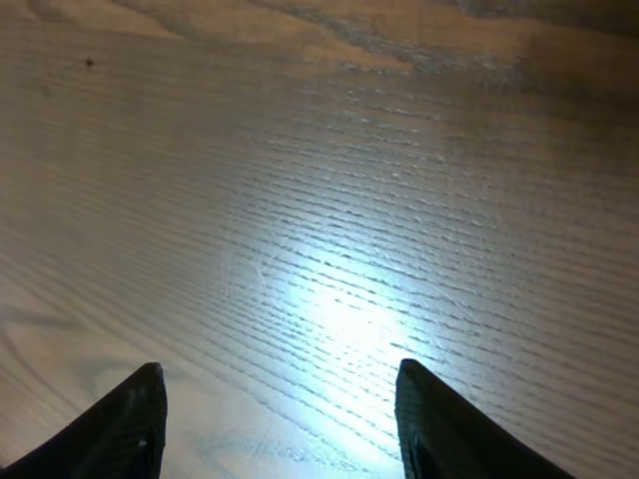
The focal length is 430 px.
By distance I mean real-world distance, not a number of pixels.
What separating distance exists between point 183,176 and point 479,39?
138mm

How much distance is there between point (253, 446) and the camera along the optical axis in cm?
23.6

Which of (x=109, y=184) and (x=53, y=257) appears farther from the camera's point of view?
(x=53, y=257)

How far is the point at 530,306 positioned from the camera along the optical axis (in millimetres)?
166

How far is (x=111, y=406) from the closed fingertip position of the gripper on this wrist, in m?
0.04

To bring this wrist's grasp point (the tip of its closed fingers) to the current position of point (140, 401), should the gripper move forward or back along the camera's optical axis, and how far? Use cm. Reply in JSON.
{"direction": "back", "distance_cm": 1.9}

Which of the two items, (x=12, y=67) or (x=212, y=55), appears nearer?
(x=212, y=55)

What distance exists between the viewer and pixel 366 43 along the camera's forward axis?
161mm

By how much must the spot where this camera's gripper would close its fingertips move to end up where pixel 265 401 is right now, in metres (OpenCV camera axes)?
(-0.019, 0.050, 0.130)

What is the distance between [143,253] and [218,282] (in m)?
0.05

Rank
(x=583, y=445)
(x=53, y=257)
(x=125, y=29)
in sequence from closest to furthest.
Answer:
(x=583, y=445)
(x=125, y=29)
(x=53, y=257)

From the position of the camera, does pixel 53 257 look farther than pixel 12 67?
Yes

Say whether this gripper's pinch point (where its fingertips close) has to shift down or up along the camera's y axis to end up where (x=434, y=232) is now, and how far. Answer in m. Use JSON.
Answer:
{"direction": "up", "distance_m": 0.037}

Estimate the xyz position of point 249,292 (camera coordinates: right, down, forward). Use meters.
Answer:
(-0.035, 0.026, 0.210)

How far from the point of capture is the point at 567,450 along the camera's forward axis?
0.17 metres

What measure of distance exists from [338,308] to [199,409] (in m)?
0.12

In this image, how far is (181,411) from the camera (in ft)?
0.82

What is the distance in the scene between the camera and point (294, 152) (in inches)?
7.17

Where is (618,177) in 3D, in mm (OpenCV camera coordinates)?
(94, -20, 146)

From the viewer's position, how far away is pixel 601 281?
0.16 m

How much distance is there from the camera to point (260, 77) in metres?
0.18

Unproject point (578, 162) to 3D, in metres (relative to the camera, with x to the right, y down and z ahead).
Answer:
(0.084, -0.025, 0.149)

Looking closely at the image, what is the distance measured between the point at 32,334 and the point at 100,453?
28.9cm

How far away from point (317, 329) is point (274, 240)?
46mm

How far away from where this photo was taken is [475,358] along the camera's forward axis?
0.18 m

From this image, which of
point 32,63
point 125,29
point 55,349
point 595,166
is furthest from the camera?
point 55,349

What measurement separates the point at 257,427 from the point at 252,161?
142mm
